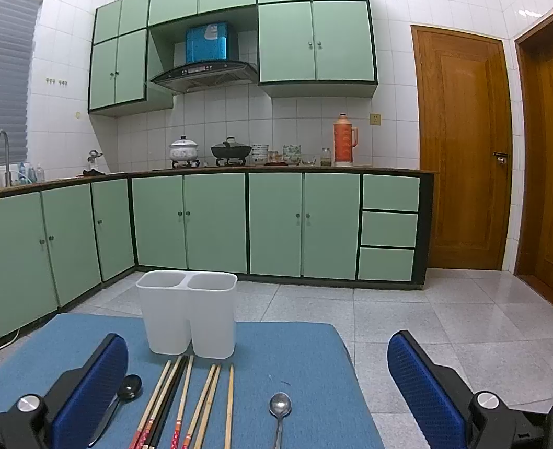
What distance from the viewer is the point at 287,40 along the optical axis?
1.919 metres

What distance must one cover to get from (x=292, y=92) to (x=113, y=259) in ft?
5.860

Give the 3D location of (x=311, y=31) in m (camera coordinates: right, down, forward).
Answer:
(0.253, -1.302, 1.875)

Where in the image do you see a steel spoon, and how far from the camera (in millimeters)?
(276,435), 303 millimeters

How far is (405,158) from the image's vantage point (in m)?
2.350

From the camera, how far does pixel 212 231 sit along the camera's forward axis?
217.3cm

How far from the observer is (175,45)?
2.490 metres

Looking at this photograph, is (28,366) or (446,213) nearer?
(28,366)

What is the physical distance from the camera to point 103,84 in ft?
7.318

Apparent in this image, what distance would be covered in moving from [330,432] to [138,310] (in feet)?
5.366

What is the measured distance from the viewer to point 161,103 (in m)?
2.462

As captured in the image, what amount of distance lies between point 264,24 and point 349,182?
1.250 m

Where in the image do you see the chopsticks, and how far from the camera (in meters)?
(174, 441), 0.279 meters

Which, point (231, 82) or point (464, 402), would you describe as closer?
point (464, 402)

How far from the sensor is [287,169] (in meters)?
1.993

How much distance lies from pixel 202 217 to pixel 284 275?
2.241 feet

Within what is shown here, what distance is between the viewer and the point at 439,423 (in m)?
0.069

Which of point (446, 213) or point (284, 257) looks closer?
point (284, 257)

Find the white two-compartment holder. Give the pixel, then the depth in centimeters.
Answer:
[187, 314], 44.9 centimeters

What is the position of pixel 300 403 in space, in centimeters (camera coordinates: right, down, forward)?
(3.3, 22.8, 36.4)
